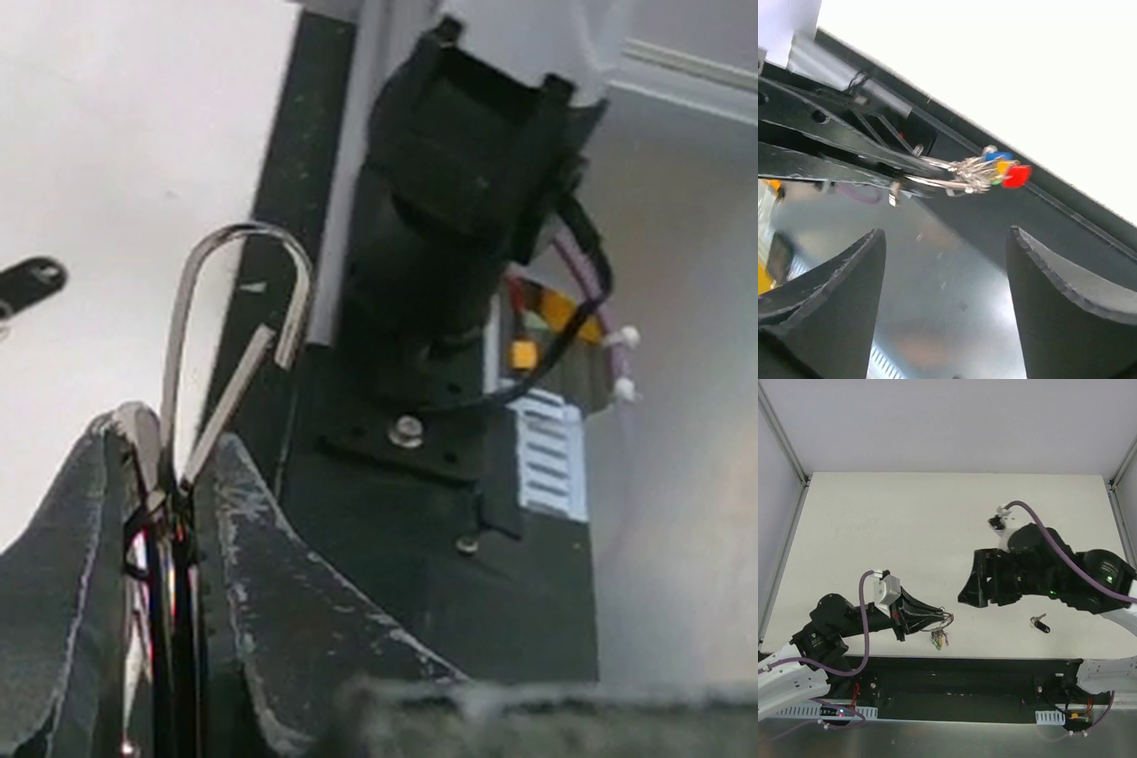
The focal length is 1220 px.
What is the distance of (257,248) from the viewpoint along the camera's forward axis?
1.902 ft

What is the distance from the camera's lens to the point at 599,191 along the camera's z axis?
0.694 m

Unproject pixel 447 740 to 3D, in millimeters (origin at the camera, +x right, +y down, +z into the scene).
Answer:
(2, 9, 33)

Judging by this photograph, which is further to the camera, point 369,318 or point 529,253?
point 369,318

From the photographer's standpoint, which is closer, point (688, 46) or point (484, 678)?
point (484, 678)

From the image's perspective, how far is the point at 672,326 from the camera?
63.3 cm

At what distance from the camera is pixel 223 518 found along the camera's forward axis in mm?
110

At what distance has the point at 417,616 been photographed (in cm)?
47.1

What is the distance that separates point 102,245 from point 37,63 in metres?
0.141

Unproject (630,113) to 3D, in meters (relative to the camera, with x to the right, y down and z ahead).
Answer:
(0.149, -0.161, 0.759)

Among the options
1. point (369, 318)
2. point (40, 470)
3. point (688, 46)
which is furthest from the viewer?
point (688, 46)

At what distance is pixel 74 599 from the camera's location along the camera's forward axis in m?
0.090

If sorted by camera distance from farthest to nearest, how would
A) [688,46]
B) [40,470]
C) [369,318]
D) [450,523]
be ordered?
[688,46]
[369,318]
[450,523]
[40,470]

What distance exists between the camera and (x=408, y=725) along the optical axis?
3.3 cm

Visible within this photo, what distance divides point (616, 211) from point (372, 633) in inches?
24.51

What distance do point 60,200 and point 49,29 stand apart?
141 mm

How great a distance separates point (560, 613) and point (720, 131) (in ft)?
1.297

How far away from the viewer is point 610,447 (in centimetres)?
56.4

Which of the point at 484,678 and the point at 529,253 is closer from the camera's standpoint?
the point at 484,678

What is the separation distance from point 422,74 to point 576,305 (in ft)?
0.606

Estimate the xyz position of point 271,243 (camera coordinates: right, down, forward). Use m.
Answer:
(-0.053, -0.066, 0.584)

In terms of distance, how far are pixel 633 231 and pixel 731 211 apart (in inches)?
2.95

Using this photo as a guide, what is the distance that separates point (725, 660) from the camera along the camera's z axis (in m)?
0.505
